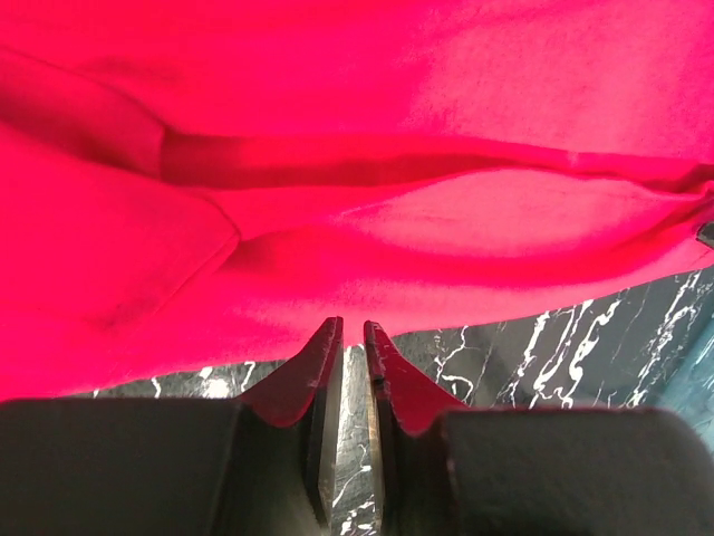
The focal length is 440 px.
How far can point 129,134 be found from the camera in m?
0.126

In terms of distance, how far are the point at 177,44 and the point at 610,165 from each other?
0.231m

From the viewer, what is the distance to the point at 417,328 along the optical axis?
0.702 ft

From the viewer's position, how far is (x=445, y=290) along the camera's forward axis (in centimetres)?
20.7

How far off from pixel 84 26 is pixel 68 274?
0.222 feet

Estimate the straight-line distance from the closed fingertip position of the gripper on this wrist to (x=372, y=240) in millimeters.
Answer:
52

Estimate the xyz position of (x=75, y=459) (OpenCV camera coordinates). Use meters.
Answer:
(-0.021, 0.014, 0.032)

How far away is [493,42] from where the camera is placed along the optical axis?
17.1 cm

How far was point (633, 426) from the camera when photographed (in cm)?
3.3

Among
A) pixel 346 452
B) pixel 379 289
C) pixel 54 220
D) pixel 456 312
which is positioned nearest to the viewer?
pixel 54 220

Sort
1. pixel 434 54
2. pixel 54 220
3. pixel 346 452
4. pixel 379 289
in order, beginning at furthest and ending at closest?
pixel 346 452 → pixel 379 289 → pixel 434 54 → pixel 54 220

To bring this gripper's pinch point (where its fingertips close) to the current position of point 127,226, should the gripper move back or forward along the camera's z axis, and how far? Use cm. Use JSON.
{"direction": "back", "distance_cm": 2.2}

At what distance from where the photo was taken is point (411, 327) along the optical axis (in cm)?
21.0

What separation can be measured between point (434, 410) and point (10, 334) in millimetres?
126

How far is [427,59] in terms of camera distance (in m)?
0.160

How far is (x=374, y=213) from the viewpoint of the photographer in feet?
0.599

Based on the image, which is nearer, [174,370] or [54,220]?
[54,220]

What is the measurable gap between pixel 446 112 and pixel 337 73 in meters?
0.053

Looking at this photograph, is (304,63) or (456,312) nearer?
(304,63)

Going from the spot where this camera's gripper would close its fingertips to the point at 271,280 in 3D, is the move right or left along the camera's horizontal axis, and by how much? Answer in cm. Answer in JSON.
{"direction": "left", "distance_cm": 3.0}

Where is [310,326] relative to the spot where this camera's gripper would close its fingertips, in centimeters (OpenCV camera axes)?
(-1.8, 0.3, 3.2)

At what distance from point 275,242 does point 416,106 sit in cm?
7.6

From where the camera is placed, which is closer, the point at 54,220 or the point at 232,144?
the point at 54,220

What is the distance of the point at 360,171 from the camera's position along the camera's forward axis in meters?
0.171

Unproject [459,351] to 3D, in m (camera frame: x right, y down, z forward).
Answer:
(0.062, 0.049, 0.270)

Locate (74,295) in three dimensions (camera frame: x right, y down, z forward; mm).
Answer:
(-86, 7, 130)
